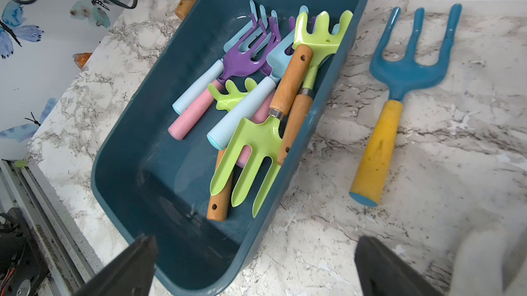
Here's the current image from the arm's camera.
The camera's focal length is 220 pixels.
Q1. A list sorted from nearest to farthest from the camera puts the yellow handle at (368, 183) before the pink handle at (186, 121). Is that order wrong or correct?
A1. Correct.

Q2. To have a horizontal scan of the image reach the pink handle at (186, 121) before the yellow handle at (368, 183), should it begin at the right or left edge?
A2. Left.

Q3. Comparing closeness to the camera, which of these claims is accurate: the yellow handle at (368, 183) is nearer or the pink handle at (186, 121) is nearer?
A3. The yellow handle is nearer.

Q4. For a person standing opposite the camera and facing it, which side of the pink handle at (186, 121) is the yellow handle at (368, 183) on from their point of view, right or left?
A4. Left.

